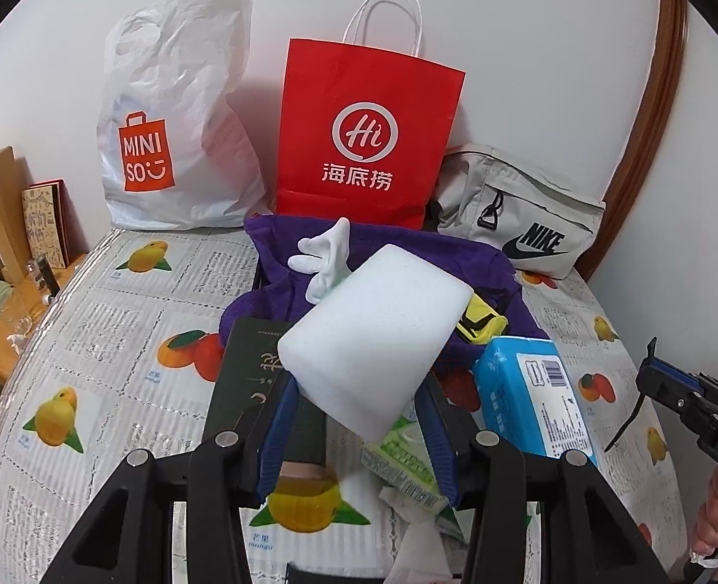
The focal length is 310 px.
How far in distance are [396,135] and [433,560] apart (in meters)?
0.45

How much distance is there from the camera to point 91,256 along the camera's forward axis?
12.71 inches

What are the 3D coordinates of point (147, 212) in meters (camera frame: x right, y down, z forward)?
(-0.291, -0.112, 0.348)

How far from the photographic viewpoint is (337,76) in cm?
32.2

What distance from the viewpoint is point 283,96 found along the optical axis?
0.34m

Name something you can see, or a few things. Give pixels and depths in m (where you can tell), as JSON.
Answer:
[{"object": "red paper bag", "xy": [366, 140], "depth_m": 0.379}, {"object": "white plastic bag", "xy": [174, 140], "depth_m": 0.280}, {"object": "dark green box", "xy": [254, 369], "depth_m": 0.202}, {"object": "white sponge block", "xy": [376, 338], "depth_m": 0.111}, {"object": "fruit-print table", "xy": [82, 353]}, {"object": "green wipes pack", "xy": [400, 454], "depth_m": 0.199}]

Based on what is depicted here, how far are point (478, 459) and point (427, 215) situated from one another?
1.641ft

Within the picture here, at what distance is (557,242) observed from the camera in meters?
0.46

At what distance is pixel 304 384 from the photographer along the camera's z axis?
104 millimetres

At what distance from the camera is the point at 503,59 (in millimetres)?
387

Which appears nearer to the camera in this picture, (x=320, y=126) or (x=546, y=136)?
(x=320, y=126)

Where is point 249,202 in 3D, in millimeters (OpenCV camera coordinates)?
(-156, -129, 414)

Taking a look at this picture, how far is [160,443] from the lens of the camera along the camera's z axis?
7.63 inches

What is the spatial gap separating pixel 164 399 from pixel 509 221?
1.666ft

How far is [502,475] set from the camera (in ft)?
0.20

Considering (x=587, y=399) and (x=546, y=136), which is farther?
(x=546, y=136)

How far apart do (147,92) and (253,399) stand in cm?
34.5

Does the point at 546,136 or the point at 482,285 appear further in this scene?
the point at 546,136
